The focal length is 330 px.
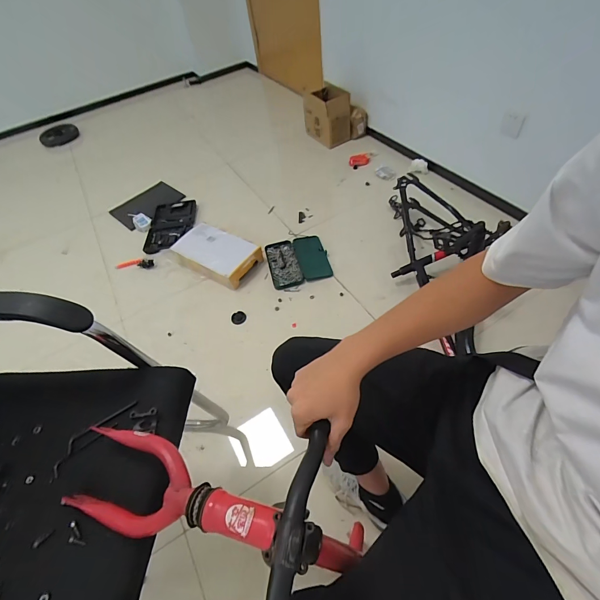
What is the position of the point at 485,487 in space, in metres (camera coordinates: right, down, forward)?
(0.216, 0.217, 0.386)

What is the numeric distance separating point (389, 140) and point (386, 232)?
0.527 m

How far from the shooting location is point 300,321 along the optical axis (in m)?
1.221

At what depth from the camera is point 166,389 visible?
605mm

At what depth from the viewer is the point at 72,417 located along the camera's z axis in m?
0.575

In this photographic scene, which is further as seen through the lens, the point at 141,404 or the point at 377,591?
the point at 141,404

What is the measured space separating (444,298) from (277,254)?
1.066 meters

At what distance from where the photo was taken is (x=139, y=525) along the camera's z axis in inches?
17.07

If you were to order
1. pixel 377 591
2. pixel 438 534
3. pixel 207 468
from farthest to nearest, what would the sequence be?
pixel 207 468 > pixel 377 591 > pixel 438 534

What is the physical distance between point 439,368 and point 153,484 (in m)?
0.486

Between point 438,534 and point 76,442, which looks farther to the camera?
point 76,442

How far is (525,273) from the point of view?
342 millimetres

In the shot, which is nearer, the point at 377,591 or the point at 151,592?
the point at 377,591

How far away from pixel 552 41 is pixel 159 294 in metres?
1.622

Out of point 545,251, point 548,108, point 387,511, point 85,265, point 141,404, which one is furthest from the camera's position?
point 85,265

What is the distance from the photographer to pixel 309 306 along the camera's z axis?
4.064 ft

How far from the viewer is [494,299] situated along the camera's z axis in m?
0.396

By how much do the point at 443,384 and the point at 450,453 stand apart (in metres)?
0.105

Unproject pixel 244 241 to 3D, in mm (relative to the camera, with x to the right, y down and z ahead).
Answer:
(-230, -241, 1375)

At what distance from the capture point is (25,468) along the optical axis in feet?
1.755

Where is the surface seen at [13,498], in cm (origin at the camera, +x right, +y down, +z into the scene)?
(-43.8, 30.3, 51.2)

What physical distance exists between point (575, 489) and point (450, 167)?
59.10 inches

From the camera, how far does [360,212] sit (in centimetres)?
154.6
